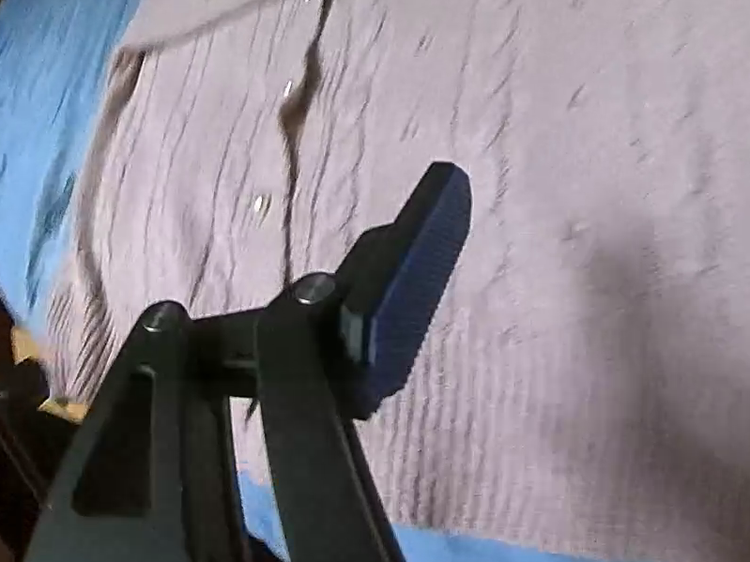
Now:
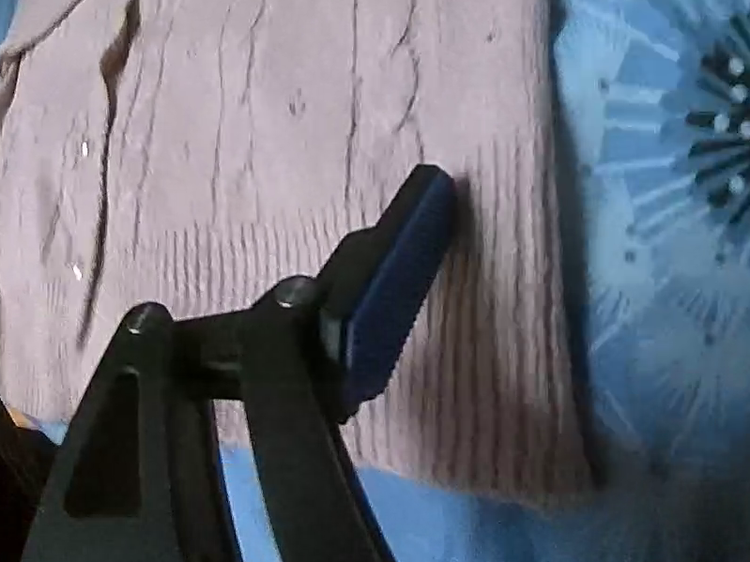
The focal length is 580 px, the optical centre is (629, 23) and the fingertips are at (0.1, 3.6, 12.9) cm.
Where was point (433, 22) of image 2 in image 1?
[731, 175]
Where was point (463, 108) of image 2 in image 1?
out of view
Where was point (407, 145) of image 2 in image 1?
[710, 294]
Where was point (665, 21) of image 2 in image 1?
out of view
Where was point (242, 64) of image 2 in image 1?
[484, 170]
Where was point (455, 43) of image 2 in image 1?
out of view
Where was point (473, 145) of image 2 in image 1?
out of view
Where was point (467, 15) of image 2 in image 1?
out of view
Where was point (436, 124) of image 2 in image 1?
[744, 276]
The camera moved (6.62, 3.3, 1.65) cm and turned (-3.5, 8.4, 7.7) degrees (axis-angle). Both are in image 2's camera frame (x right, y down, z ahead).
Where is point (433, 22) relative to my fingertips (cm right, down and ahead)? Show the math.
Same point in image 1: (731, 175)
Lens distortion: small
With the camera's turn undone = (731, 175) rotated by (3.5, -8.4, -7.7) degrees = (661, 127)
Disparity in x = 661 - 433 = 228 px
Pixels from centre = 661 - 629 = 32 px
Depth = (focal length * move right - pixels from centre * move ahead) / disparity = (580 * 6.62 - 32 * 1.65) / 228 = (3839.6 - 52.8) / 228 = 3786.8 / 228 = 16.6 cm
Right of the camera: about -5.9 cm
Down from the camera: about 0.0 cm
From the fingertips = (right, down, depth) - fingertips = (-5.9, 0.0, 16.6) - (0.1, 3.6, 12.9) = (-6.0, -3.6, 3.7) cm
Between the fingers? no
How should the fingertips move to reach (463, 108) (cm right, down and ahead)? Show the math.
Same point in image 1: out of view, so can't triangulate
Estimated depth: about 14.3 cm
Right of the camera: about -4.3 cm
Down from the camera: about 2.2 cm
From the fingertips = (right, down, depth) - fingertips = (-4.3, 2.2, 14.3) - (0.1, 3.6, 12.9) = (-4.4, -1.4, 1.4) cm
Between the fingers? no
